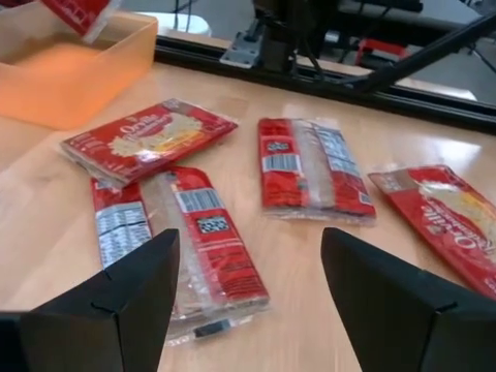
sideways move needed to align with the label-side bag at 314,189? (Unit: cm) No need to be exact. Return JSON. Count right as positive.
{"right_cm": 8}
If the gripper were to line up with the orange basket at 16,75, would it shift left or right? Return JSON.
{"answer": "left"}
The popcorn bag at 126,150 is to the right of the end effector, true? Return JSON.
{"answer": false}
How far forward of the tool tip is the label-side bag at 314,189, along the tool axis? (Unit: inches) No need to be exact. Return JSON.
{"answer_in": 8}
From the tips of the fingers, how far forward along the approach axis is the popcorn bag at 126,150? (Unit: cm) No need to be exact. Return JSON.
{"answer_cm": 22}
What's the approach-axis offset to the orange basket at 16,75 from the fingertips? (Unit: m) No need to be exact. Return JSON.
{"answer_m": 0.25}
